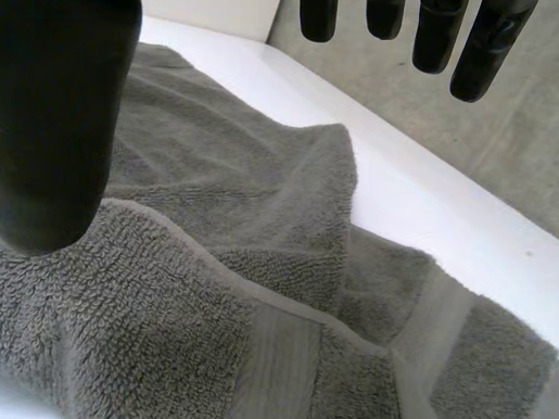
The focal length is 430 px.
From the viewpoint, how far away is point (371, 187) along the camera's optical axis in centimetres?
49.6

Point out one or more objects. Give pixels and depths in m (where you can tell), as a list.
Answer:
- towel [206, 294]
- bench [467, 229]: 0.494 m

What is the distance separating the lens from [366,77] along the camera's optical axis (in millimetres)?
797

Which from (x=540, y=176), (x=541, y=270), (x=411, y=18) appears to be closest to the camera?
(x=541, y=270)

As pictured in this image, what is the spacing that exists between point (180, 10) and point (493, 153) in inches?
24.69

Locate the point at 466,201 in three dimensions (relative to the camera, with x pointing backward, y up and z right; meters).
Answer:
(-0.571, 0.011, 0.255)

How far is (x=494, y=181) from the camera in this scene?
63.5cm

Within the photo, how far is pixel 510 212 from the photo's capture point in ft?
1.959

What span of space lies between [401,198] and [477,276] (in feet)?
0.418

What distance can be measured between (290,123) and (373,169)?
125mm

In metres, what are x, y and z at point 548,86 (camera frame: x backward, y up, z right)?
(-0.567, 0.171, 0.375)

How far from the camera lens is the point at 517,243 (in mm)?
511

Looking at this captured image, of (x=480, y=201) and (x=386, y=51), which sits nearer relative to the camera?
(x=480, y=201)

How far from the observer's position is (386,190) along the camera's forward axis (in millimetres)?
503

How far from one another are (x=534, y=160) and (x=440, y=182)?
0.143 meters

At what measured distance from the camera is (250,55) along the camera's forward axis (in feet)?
2.669

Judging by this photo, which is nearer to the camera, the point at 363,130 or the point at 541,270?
the point at 541,270

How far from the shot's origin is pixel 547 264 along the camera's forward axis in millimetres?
495
